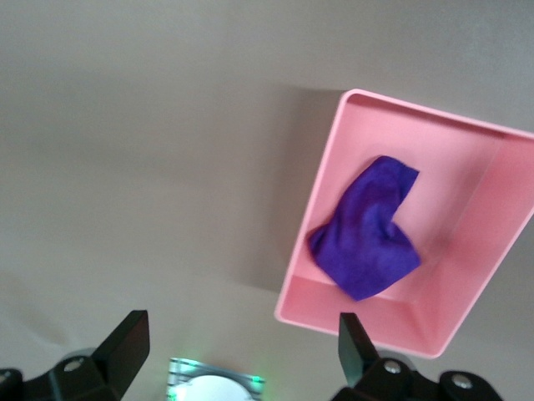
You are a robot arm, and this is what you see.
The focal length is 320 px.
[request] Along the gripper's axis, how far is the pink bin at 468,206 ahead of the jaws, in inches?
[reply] 11.7in.
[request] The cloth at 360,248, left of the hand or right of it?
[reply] Right.
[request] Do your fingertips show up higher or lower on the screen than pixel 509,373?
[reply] Higher.
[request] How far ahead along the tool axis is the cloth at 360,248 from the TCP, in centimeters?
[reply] 30.8cm.
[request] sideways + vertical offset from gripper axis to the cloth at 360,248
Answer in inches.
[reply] Right: 5.9in, down: 1.8in.
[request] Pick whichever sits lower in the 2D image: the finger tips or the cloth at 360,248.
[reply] The finger tips.
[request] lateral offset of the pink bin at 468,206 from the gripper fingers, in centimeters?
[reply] Right: 30.0cm.
